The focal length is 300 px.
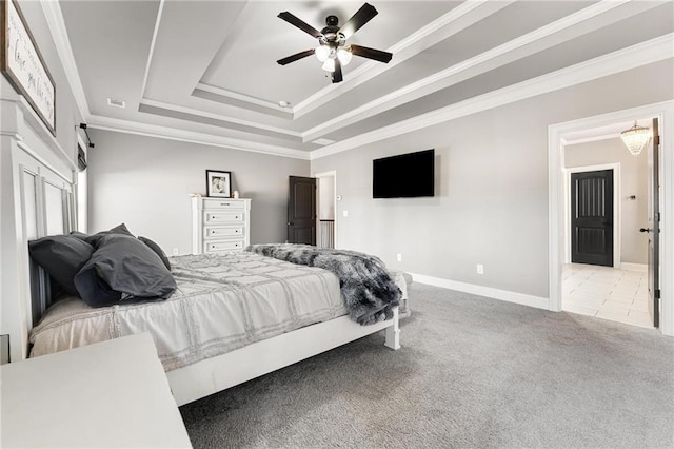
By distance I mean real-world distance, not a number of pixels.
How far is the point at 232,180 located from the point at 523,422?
5431 mm

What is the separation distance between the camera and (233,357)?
1.55m

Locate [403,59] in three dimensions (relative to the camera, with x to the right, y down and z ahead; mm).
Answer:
(676, -1665, 2984)

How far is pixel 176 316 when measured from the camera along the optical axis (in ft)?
4.64

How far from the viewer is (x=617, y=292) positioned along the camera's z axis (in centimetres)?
394

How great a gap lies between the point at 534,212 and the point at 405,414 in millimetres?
2864

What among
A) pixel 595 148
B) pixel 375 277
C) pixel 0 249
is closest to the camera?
pixel 0 249

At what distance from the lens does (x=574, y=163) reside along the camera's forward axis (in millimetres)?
6047

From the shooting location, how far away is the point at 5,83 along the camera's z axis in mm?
1245

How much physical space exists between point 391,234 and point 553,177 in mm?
2420

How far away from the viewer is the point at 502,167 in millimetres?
3645

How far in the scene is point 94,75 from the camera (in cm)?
304

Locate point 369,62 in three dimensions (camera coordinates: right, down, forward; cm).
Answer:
(35, -178, 326)

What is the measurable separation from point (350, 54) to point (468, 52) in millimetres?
1203

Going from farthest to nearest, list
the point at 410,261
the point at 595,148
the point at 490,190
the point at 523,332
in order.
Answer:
the point at 595,148 → the point at 410,261 → the point at 490,190 → the point at 523,332

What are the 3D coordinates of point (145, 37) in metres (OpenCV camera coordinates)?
(-1.58, -1.55, 2.44)

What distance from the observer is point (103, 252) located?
4.68ft

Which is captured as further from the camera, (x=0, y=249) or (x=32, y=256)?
(x=32, y=256)

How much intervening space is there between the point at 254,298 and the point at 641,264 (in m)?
7.00

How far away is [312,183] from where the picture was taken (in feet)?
21.5

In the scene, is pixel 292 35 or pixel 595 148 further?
pixel 595 148

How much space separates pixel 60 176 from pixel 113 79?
5.45 ft

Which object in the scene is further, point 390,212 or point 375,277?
point 390,212
